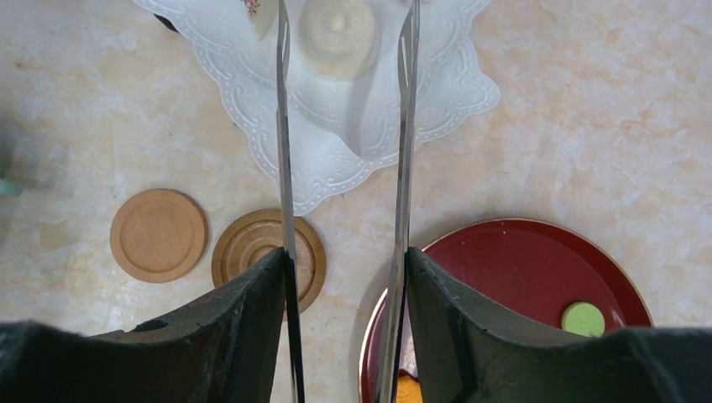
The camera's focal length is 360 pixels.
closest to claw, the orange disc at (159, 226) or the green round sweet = the orange disc
